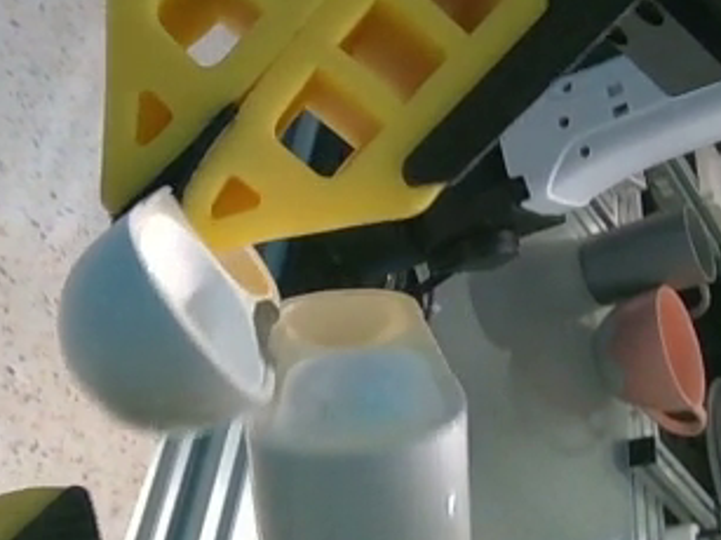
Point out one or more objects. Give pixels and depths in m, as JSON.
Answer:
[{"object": "white case", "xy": [355, 510], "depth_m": 0.084}]

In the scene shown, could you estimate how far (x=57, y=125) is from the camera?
16.57 inches

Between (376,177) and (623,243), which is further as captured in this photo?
(623,243)

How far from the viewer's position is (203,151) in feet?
0.354

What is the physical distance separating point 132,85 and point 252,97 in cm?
1.5

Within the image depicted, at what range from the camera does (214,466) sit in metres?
0.445

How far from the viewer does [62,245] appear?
0.407m

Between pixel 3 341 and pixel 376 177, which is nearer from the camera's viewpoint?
pixel 376 177

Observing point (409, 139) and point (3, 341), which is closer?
point (409, 139)

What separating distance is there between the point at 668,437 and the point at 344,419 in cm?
102.2

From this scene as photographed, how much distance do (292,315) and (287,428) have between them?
1.44 inches

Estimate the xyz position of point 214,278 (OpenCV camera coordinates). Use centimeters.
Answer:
(-1.6, 0.1, 10.2)

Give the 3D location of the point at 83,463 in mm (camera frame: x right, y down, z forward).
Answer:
(-114, 79, 387)

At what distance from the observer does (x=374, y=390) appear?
0.094m

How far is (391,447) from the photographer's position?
0.082 m

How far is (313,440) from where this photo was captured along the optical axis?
84 millimetres

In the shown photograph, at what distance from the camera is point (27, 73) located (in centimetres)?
41.5

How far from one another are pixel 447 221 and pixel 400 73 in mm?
374
